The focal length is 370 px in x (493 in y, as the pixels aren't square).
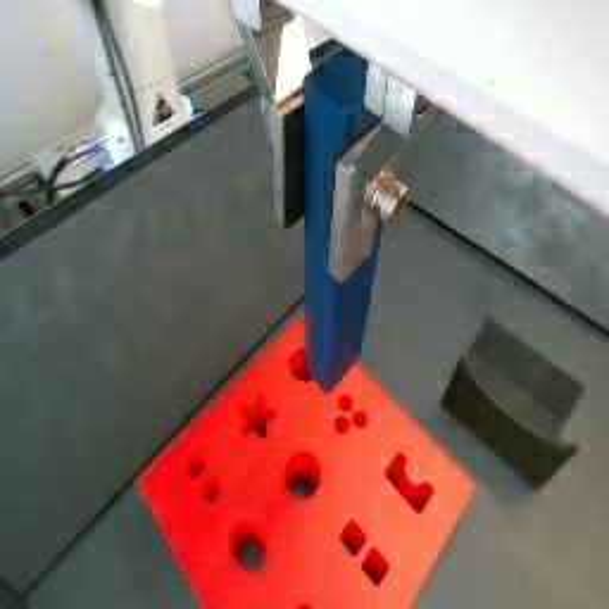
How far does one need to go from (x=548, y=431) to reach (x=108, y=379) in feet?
1.62

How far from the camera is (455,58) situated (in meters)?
0.07

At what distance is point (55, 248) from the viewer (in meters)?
0.37

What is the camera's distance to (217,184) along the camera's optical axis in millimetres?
463

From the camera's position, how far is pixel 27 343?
35.4cm

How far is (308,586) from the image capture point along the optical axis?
312 mm

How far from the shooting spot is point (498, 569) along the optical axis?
1.191 feet

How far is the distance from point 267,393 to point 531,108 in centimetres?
36.2

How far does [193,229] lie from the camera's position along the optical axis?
1.463ft

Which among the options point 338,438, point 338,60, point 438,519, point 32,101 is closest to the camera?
point 338,60

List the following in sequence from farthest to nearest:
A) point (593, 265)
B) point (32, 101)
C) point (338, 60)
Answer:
point (32, 101), point (593, 265), point (338, 60)

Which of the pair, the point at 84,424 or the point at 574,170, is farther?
the point at 84,424

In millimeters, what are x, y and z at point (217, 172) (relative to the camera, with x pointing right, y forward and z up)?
(-99, 464, 126)

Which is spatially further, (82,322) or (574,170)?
(82,322)

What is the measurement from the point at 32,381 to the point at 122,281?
11.0cm

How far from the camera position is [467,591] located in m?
0.35

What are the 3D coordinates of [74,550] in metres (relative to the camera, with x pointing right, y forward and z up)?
(-0.224, 0.371, -0.184)

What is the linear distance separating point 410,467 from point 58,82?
2.631 ft

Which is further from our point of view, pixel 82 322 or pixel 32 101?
pixel 32 101

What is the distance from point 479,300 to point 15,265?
56.3 cm

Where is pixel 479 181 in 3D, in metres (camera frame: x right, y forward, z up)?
(0.287, 0.585, 0.148)

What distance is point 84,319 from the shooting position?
38.1cm

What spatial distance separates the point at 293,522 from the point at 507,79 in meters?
0.33
